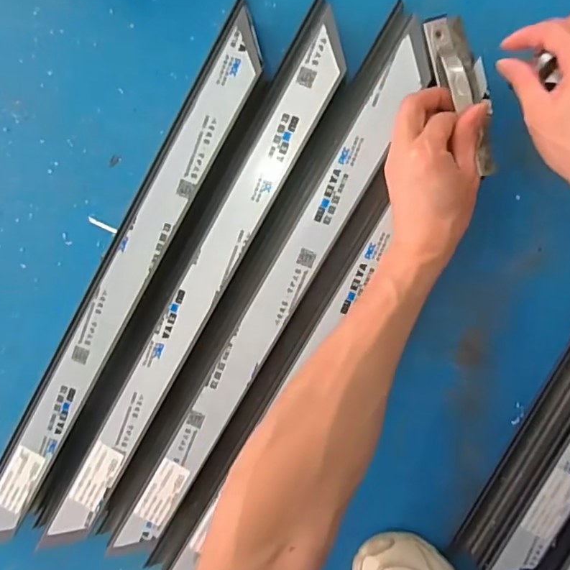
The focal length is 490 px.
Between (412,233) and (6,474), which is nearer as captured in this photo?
(412,233)

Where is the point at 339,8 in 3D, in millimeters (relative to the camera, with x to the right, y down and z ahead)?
(54, -270, 460)

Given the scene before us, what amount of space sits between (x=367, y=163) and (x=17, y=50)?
363 millimetres

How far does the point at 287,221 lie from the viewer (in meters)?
0.457

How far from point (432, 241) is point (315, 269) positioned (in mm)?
120

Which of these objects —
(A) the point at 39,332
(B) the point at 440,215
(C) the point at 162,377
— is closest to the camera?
(B) the point at 440,215

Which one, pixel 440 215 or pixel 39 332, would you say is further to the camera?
pixel 39 332

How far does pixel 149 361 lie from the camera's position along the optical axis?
0.495 metres

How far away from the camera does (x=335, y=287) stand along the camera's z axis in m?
0.464

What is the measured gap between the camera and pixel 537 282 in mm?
493

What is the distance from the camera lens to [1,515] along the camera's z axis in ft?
1.784

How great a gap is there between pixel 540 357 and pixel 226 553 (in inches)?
14.68

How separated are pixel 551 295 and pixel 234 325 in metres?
0.323

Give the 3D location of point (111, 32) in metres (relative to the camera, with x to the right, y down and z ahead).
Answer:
(-0.172, -0.254, 0.490)

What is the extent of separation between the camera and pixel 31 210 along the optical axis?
53.0 cm

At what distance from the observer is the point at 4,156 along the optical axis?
1.704 feet

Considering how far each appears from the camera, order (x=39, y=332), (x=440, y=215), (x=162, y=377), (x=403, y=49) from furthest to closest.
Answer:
1. (x=39, y=332)
2. (x=162, y=377)
3. (x=403, y=49)
4. (x=440, y=215)

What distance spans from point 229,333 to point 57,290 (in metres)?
0.200

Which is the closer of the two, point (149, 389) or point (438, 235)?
point (438, 235)

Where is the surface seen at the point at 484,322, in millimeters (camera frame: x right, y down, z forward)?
(212, 38, 512)

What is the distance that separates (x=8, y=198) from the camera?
0.529 metres

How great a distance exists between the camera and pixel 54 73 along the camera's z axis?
0.495 meters

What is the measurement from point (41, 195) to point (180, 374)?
0.238m
